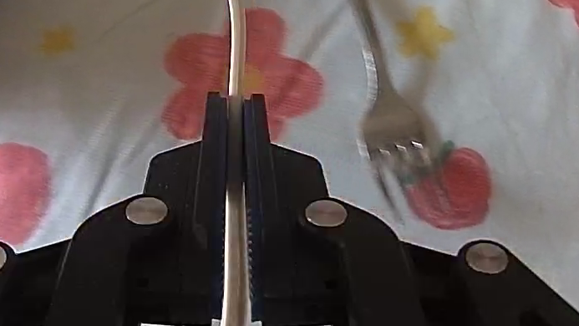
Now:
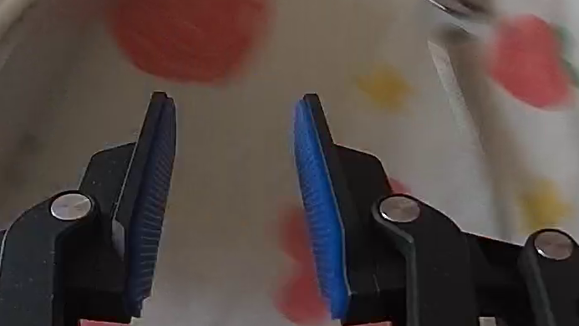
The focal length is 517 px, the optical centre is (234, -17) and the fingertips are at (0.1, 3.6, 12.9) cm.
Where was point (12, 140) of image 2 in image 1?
out of view
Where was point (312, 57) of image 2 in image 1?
out of view
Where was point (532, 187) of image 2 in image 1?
[409, 15]
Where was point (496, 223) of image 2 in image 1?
[371, 46]
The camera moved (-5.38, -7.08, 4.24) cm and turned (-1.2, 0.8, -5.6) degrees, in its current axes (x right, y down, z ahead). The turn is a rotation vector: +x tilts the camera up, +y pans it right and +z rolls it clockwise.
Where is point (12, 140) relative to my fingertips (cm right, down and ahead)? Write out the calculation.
Match in image 1: out of view, so can't triangulate
Depth by eye ~ 19.7 cm
Right of the camera ~ -9.4 cm
Down from the camera ~ 6.6 cm
From the fingertips = (right, down, depth) - fingertips = (-9.4, 6.6, 19.7) - (0.1, 3.6, 12.9) = (-9.5, 3.0, 6.8) cm
Between the fingers? no
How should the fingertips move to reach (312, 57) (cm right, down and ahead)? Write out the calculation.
Match in image 1: out of view, so can't triangulate
Depth by eye ~ 22.9 cm
Right of the camera = (x - centre x) * depth / focal length = (312 - 234) * 22.9 / 517 = 3.5 cm
Down from the camera = (y - centre y) * depth / focal length = (57 - (-17)) * 22.9 / 517 = 3.3 cm
From the fingertips = (right, down, depth) - fingertips = (3.5, 3.3, 22.9) - (0.1, 3.6, 12.9) = (3.4, -0.3, 10.0) cm
Between the fingers? no
